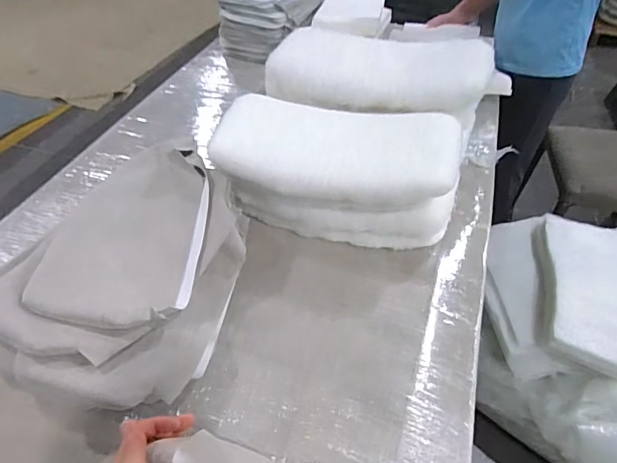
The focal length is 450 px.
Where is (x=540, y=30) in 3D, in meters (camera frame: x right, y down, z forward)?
(0.666, -0.577, 1.301)

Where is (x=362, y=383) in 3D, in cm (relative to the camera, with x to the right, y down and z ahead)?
(8.7, 24.5, 73.1)

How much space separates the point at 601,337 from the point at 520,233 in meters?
0.419

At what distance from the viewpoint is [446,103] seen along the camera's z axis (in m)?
0.872

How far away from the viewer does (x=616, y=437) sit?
1071mm

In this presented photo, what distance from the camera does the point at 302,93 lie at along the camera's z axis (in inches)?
37.50

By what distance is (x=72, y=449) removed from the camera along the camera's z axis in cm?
65.8

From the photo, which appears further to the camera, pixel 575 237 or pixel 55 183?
pixel 575 237

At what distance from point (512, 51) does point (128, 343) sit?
1339 millimetres

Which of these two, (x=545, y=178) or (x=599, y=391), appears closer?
(x=599, y=391)

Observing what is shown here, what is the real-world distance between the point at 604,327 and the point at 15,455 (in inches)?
49.64

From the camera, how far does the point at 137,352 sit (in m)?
0.673

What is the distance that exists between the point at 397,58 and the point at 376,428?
703 mm

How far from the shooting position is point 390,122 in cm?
85.9

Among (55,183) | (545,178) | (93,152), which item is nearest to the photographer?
(55,183)

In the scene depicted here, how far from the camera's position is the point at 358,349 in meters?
0.773

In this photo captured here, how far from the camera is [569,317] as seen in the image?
1150 millimetres

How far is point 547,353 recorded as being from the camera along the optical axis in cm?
113.8

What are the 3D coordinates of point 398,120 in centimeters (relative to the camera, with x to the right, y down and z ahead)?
(17.2, -21.2, 86.3)

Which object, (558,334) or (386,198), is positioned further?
(558,334)

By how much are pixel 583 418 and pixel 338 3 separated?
1430 millimetres

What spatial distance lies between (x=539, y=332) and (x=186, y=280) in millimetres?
912

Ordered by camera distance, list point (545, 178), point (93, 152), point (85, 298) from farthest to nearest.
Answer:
point (545, 178) → point (93, 152) → point (85, 298)
